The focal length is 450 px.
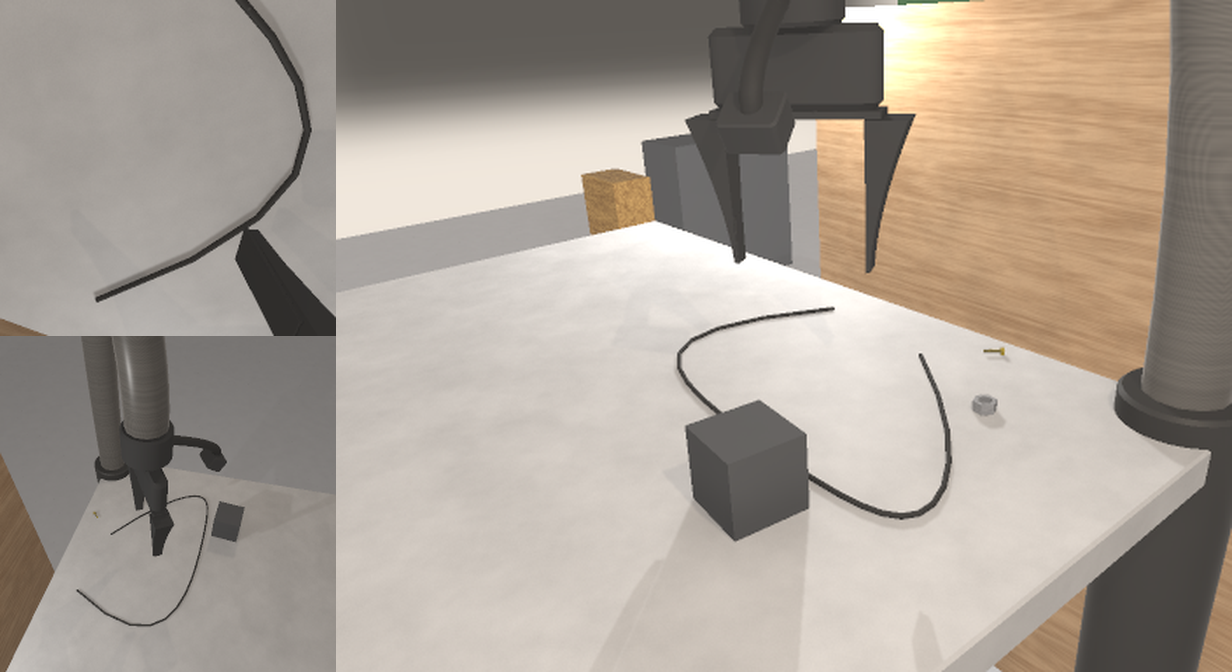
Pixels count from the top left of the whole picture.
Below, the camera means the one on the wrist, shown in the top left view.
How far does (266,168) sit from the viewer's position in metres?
0.280

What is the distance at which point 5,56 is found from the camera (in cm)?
20.3

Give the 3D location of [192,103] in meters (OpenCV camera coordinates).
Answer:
(0.010, -0.033, 0.244)

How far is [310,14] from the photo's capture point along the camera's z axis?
232 mm

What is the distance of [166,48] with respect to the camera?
22.3 cm

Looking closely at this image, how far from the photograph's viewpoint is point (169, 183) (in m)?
0.270

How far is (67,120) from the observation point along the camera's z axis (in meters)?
0.231

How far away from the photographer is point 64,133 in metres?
0.235

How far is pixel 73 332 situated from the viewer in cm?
33.2

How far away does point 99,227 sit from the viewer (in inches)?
10.94
